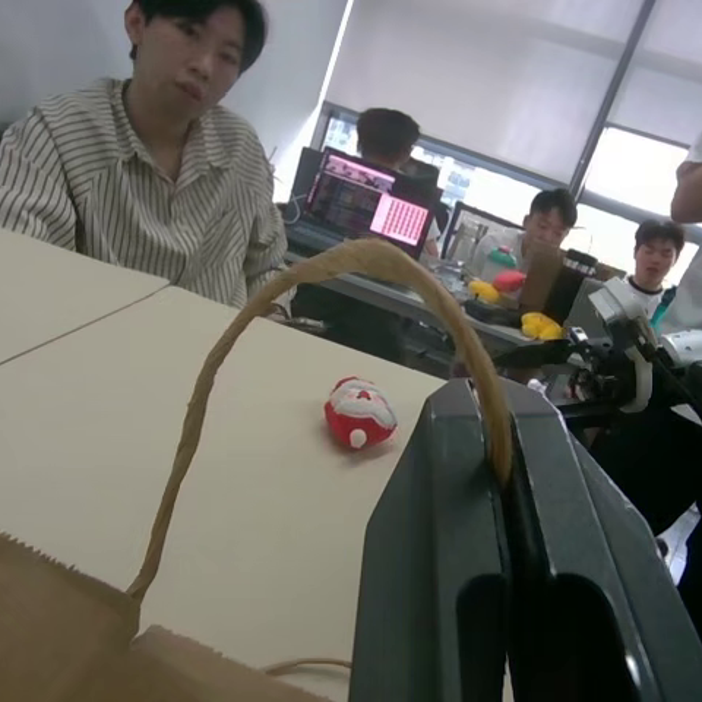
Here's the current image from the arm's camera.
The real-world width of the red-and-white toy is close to 5 centimeters.
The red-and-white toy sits 48 centimeters from the camera.
